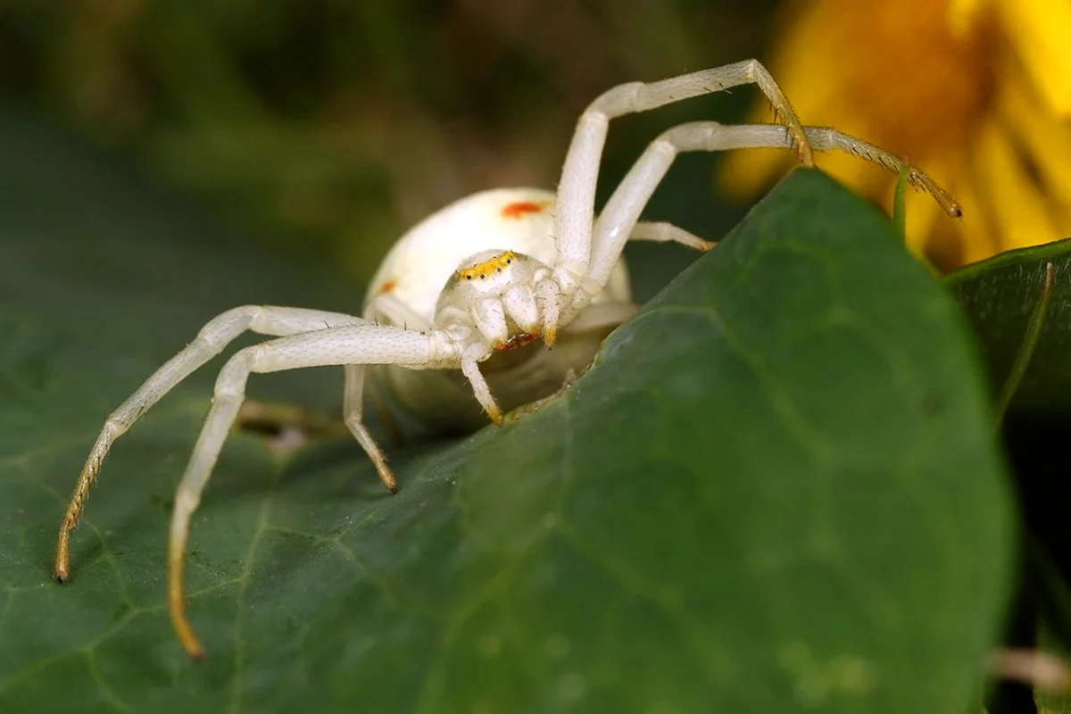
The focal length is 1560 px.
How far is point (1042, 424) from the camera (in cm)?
3.7
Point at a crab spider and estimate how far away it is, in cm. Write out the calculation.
Location: (472, 298)
Endpoints: (61, 529), (793, 118)
Apparent size = √((793 − 61)² + (529 − 118)²) = 839 px
Actual size ≈ 2.4 cm
Distance from the camera = focal length × actual size / apparent size = 1560 × 2.4 / 839 = 4.5 cm
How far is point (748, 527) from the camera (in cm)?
2.9
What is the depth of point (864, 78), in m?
0.045
